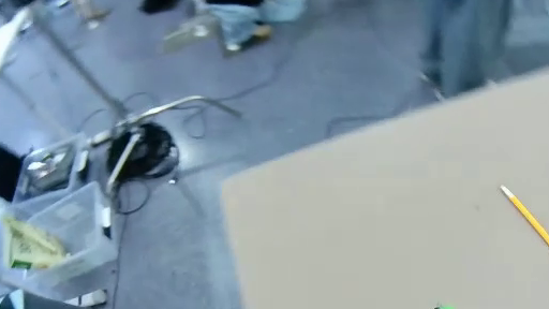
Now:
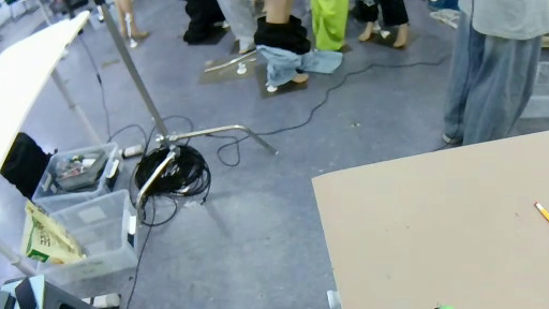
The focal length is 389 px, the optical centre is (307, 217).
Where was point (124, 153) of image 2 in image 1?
[94, 141]
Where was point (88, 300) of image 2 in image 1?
[76, 301]
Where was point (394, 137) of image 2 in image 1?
[366, 82]
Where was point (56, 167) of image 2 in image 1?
[30, 168]
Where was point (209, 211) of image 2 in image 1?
[181, 191]
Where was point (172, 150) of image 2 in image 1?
[134, 133]
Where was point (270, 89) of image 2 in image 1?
[232, 48]
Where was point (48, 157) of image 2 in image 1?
[22, 159]
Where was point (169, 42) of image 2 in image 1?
[129, 15]
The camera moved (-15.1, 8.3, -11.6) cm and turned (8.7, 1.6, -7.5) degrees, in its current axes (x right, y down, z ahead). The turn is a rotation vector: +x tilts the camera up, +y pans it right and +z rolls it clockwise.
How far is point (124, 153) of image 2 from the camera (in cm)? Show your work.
Same point in image 1: (94, 141)
Lens distortion: too large to triangulate
Depth by eye ≈ 213.2 cm
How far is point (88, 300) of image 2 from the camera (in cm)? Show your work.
Same point in image 1: (76, 301)
Lens distortion: too large to triangulate
Depth by eye ≈ 157.8 cm
